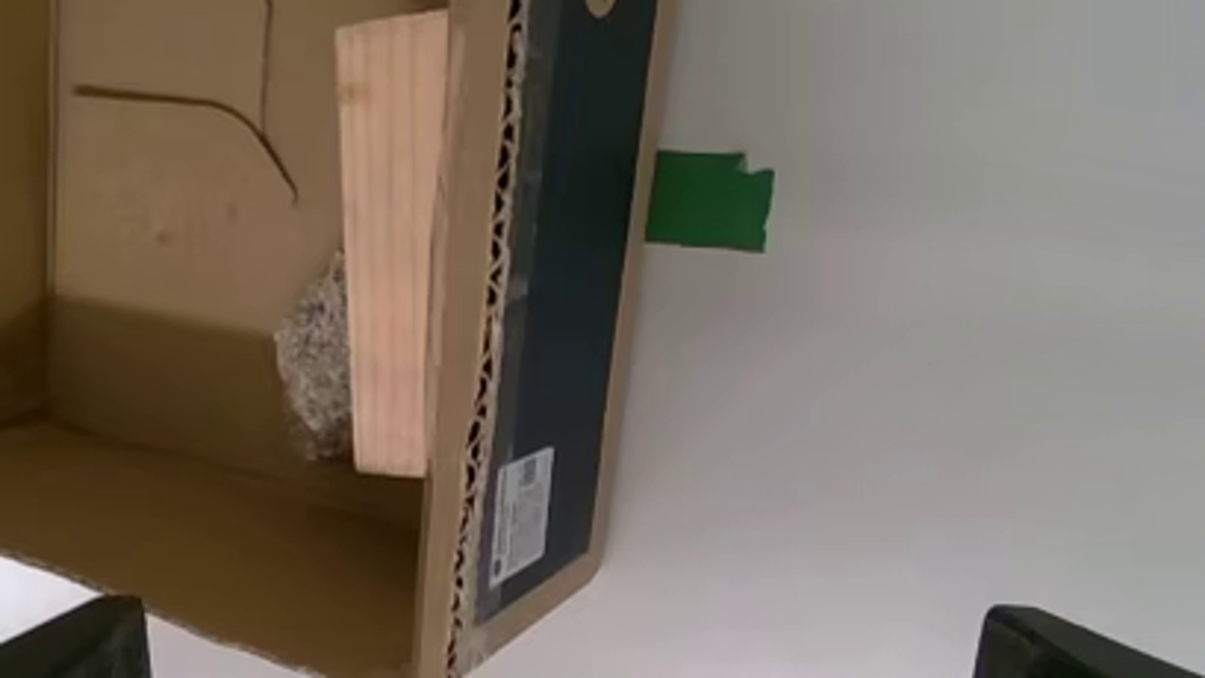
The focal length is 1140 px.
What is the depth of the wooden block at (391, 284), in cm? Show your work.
Actual size: about 12.3 cm
Edges: (391, 19), (391, 473)
Size in the image = 473 - 19 = 454 px
Depth = focal length * actual size / size in the image = 1140 * 12.3 / 454 = 30.9 cm
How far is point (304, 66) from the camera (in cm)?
36.1
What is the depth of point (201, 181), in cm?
38.8
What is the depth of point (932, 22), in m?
0.281
